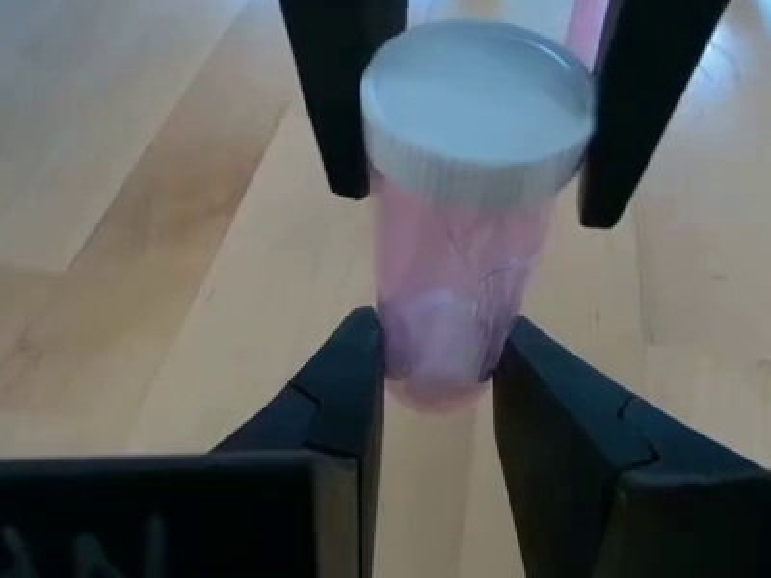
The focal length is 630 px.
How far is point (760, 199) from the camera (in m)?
0.224
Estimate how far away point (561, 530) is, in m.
0.067
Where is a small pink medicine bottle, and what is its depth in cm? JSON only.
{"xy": [477, 95], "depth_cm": 7.0}
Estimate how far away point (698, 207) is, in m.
0.223
